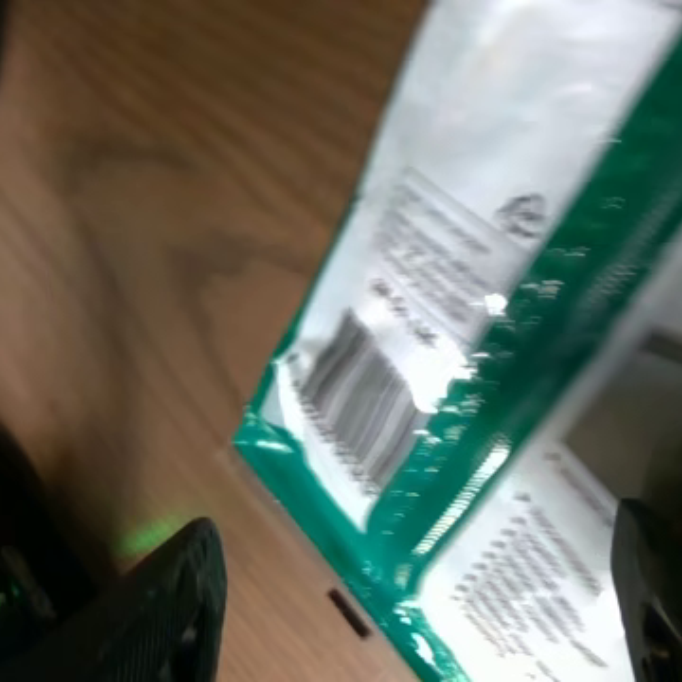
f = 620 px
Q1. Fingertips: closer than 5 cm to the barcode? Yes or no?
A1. No

